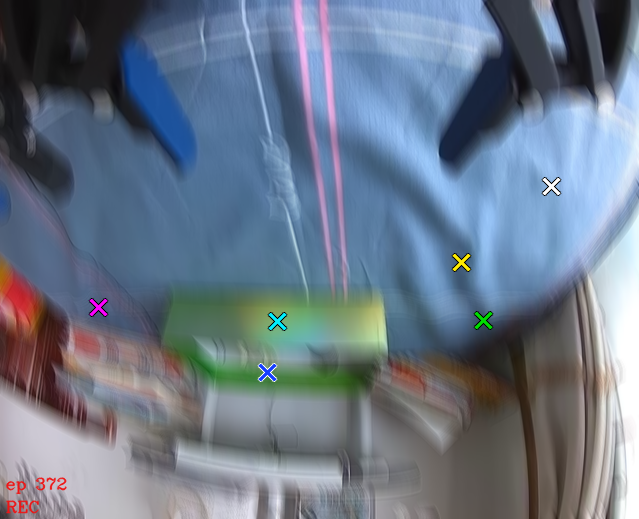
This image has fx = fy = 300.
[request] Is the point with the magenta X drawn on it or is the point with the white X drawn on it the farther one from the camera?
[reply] the point with the magenta X drawn on it
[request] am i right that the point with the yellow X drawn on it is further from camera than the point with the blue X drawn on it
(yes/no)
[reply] no
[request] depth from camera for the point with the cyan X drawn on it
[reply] 34.2 centimetres
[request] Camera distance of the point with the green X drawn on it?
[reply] 42.3 centimetres
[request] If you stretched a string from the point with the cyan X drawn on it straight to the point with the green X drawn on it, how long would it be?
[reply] 32.3 centimetres
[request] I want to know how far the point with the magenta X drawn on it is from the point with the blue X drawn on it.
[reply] 33.6 centimetres
